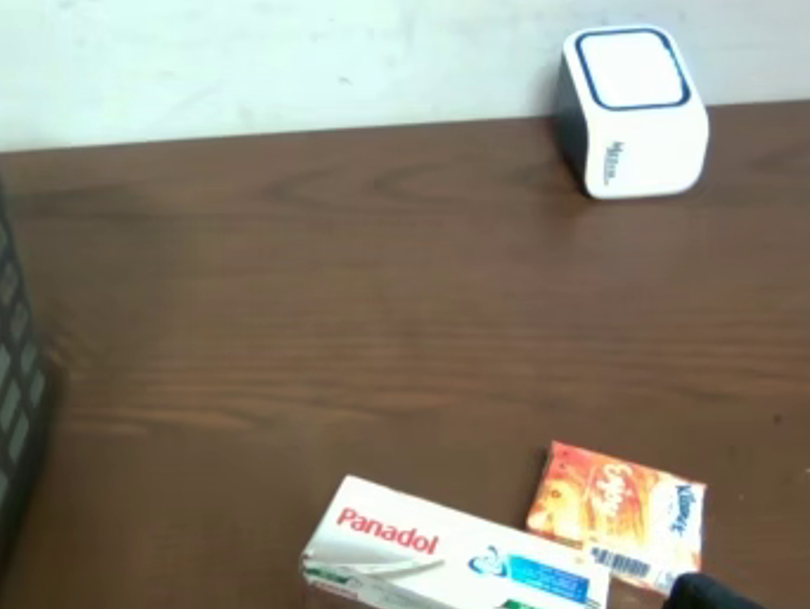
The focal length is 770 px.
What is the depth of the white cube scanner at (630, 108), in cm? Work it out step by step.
True size ≈ 13.1 cm
Edges: (630, 27), (630, 197)
Size in the image = 197 - 27 = 170 px
Depth = focal length · true size / size in the image = 770 · 13.1 / 170 = 59.3 cm
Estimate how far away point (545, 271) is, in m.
0.516
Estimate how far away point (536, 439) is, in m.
0.416
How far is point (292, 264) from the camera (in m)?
0.538
